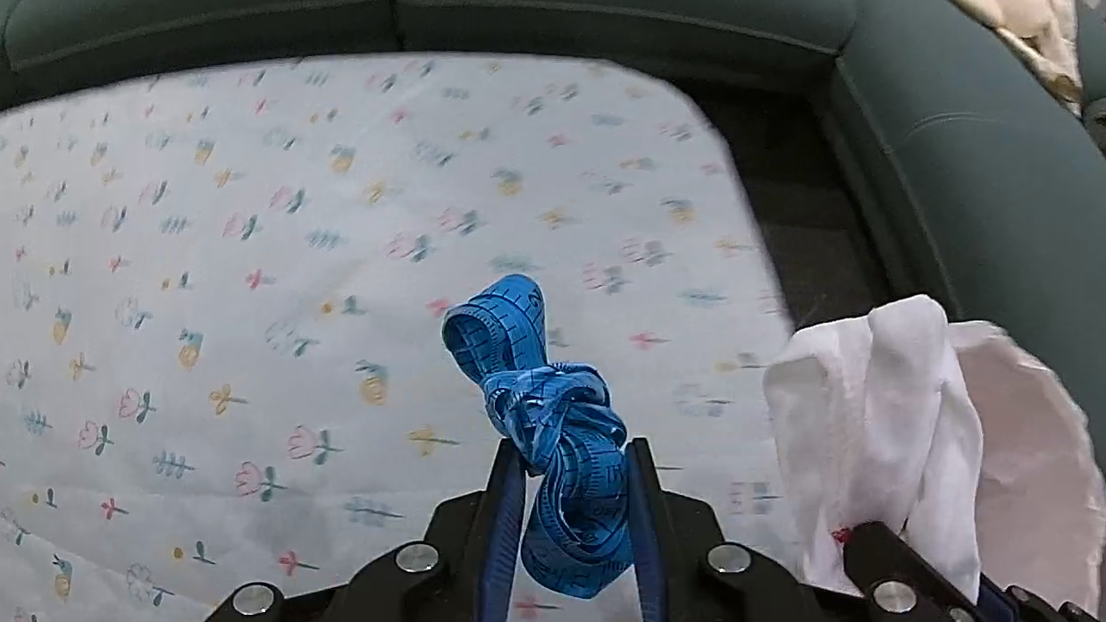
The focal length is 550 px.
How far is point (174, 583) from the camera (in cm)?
16.4
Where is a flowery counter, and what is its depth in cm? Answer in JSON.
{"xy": [213, 285], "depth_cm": 23.3}
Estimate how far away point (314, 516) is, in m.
0.194
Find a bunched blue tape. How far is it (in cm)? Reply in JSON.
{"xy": [562, 446], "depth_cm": 11.0}
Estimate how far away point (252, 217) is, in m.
0.256
